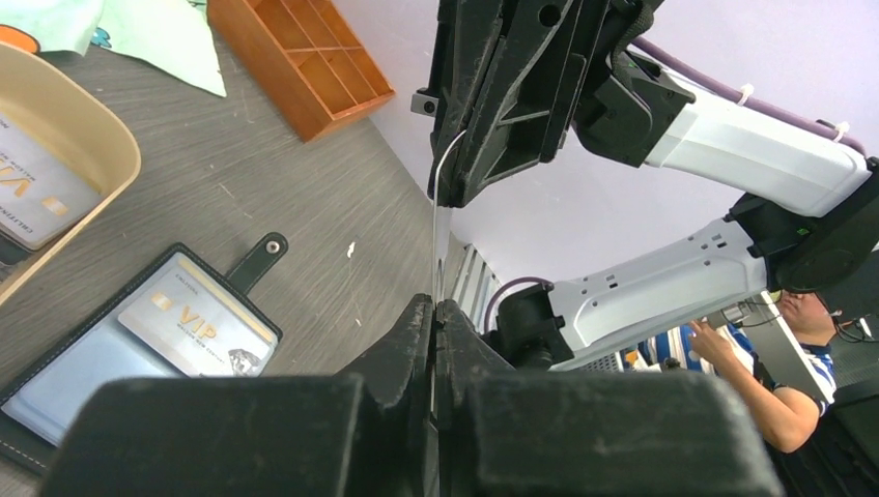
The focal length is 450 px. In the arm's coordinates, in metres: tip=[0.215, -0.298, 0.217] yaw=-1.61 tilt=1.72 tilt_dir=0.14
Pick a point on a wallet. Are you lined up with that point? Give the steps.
Wallet: pixel (178, 326)
Spot straight below the gripper: (128, 491)
Gap right in the image ≈ -0.025 m, after correcting for the viewing angle (in raw pixels, the point is right of the landing spot)
Gap up in the image ≈ 0.086 m
Image right, in the arm's axes = (cos(yaw), sin(yaw)) = (cos(-1.61), sin(-1.61)) = (-0.039, -0.999)
Image up, in the arm's axes = (-sin(yaw), cos(yaw)) = (0.999, -0.039)
Move = gap right × image right + gap up × image up = -0.025 × (-0.039, -0.999) + 0.086 × (0.999, -0.039) = (0.087, 0.022) m
New position = tip + move = (0.215, -0.298) + (0.087, 0.022) = (0.302, -0.276) m
Distance to move = √(0.087² + 0.022²) = 0.090 m
Lined up (within 0.02 m)? 0.090 ≥ 0.02, so no
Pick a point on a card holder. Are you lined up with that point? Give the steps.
Card holder: pixel (83, 346)
Spot straight below the gripper: (128, 491)
Gap right in the image ≈ -0.060 m
Gap up in the image ≈ 0.047 m
Image right, in the arm's axes = (cos(yaw), sin(yaw)) = (cos(-1.61), sin(-1.61)) = (-0.039, -0.999)
Image up, in the arm's axes = (-sin(yaw), cos(yaw)) = (0.999, -0.039)
Move = gap right × image right + gap up × image up = -0.060 × (-0.039, -0.999) + 0.047 × (0.999, -0.039) = (0.049, 0.058) m
New position = tip + move = (0.215, -0.298) + (0.049, 0.058) = (0.264, -0.240) m
Distance to move = √(0.049² + 0.058²) = 0.076 m
Lined up (within 0.02 m)? 0.076 ≥ 0.02, so no
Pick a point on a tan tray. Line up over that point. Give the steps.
Tan tray: pixel (53, 109)
Spot straight below the gripper: (128, 491)
Gap right in the image ≈ -0.157 m
Gap up in the image ≈ 0.156 m
Image right, in the arm's axes = (cos(yaw), sin(yaw)) = (cos(-1.61), sin(-1.61)) = (-0.039, -0.999)
Image up, in the arm's axes = (-sin(yaw), cos(yaw)) = (0.999, -0.039)
Move = gap right × image right + gap up × image up = -0.157 × (-0.039, -0.999) + 0.156 × (0.999, -0.039) = (0.162, 0.151) m
New position = tip + move = (0.215, -0.298) + (0.162, 0.151) = (0.377, -0.147) m
Distance to move = √(0.162² + 0.151²) = 0.221 m
Lined up before the move (within 0.02 m)? 0.221 ≥ 0.02, so no
